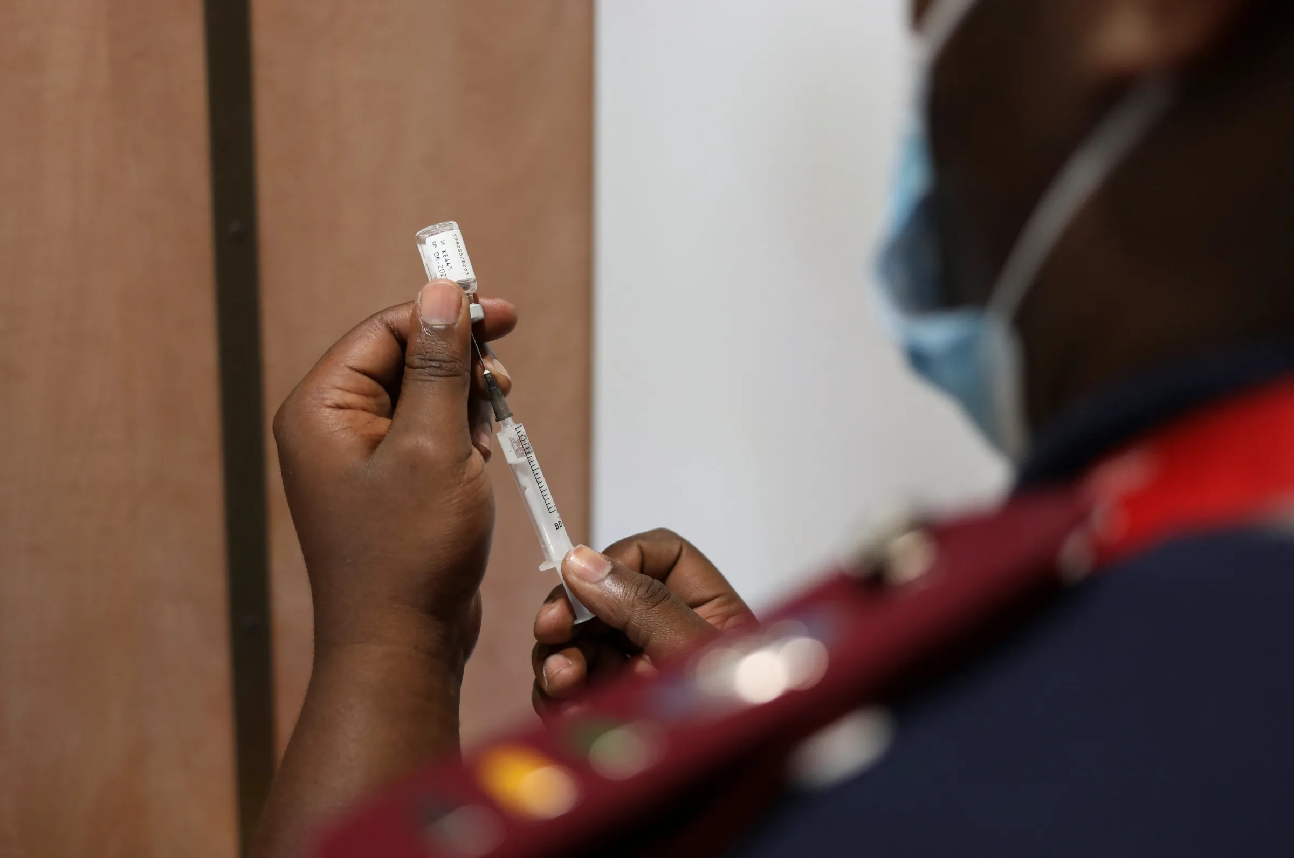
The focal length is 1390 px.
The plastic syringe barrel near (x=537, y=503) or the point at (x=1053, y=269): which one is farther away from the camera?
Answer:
That would be the plastic syringe barrel near (x=537, y=503).
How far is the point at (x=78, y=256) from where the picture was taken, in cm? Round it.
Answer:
Roughly 55 cm from the viewpoint.
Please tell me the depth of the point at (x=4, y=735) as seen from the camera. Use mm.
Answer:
577 mm.
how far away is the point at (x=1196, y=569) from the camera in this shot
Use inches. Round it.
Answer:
10 in or so.
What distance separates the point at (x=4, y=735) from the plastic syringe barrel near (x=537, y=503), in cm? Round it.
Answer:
I'd say 27 cm.
